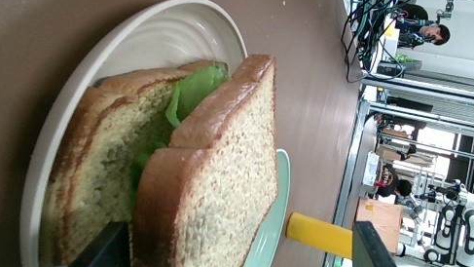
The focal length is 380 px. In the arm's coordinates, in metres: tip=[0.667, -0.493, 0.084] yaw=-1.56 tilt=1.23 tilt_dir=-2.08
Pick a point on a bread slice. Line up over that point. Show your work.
Bread slice: at (207, 193)
Going straight down, the gripper lands at: (211, 217)
Offset right in the picture ≈ 0.001 m
Offset up in the picture ≈ 0.016 m
Picture right, in the arm's axes = (cos(yaw), sin(yaw)) = (cos(-1.56), sin(-1.56)) = (0.011, -1.000)
Picture up, in the arm's axes = (-sin(yaw), cos(yaw)) = (1.000, 0.011)
Move = offset right × picture right + offset up × picture up = 0.001 × (0.011, -1.000) + 0.016 × (1.000, 0.011) = (0.016, -0.001) m
Target = tip + move = (0.667, -0.493) + (0.016, -0.001) = (0.683, -0.494) m
Distance to move = √(0.016² + (-0.001)²) = 0.016 m
Lined up before the move (within 0.02 m)? 0.016 < 0.02, so yes
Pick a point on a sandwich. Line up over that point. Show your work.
Sandwich: at (177, 164)
Going straight down, the gripper lands at: (211, 217)
Offset right in the picture ≈ -0.006 m
Offset up in the picture ≈ 0.037 m
Picture right, in the arm's axes = (cos(yaw), sin(yaw)) = (cos(-1.56), sin(-1.56)) = (0.011, -1.000)
Picture up, in the arm's axes = (-sin(yaw), cos(yaw)) = (1.000, 0.011)
Move = offset right × picture right + offset up × picture up = -0.006 × (0.011, -1.000) + 0.037 × (1.000, 0.011) = (0.037, 0.006) m
Target = tip + move = (0.667, -0.493) + (0.037, 0.006) = (0.704, -0.487) m
Distance to move = √(0.037² + 0.006²) = 0.037 m
Lined up before the move (within 0.02 m)? 0.037 ≥ 0.02, so no
